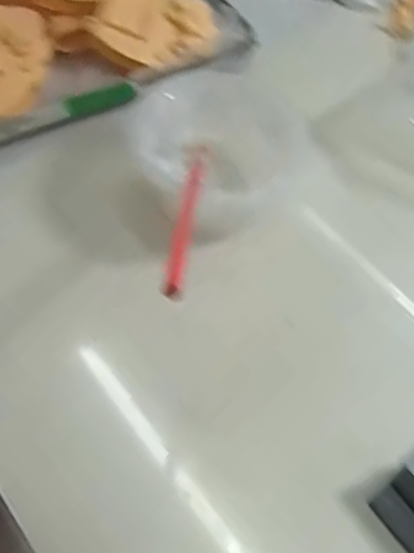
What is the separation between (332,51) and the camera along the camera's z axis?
499 millimetres

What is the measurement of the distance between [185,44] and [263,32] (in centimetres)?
7.5

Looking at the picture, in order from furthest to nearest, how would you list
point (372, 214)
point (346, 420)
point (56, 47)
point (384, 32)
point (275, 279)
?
point (384, 32)
point (56, 47)
point (372, 214)
point (275, 279)
point (346, 420)

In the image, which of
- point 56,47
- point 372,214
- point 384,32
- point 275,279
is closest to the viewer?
point 275,279

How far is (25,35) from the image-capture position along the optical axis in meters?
0.449

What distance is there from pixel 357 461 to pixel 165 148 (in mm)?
232

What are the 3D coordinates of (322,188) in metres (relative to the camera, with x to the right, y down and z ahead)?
(0.083, -0.063, 0.429)

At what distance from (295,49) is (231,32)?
55mm

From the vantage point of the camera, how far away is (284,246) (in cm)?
40.5

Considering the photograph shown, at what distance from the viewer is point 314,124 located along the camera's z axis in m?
0.447

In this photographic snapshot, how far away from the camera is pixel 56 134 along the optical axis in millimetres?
444

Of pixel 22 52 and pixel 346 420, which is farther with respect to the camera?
pixel 22 52

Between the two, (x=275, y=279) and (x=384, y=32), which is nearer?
(x=275, y=279)

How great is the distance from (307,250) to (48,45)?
0.831ft

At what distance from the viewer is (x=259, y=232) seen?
405mm

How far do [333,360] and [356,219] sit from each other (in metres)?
0.112

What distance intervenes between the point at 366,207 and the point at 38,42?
0.905 ft

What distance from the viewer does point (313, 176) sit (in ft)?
1.412

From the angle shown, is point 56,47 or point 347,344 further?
point 56,47

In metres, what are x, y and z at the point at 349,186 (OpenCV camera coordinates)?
(0.104, -0.066, 0.436)

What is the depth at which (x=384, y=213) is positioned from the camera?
1.425 feet

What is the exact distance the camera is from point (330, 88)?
0.469 metres

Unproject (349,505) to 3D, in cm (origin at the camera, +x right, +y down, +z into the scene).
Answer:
(7.5, 11.9, 32.5)
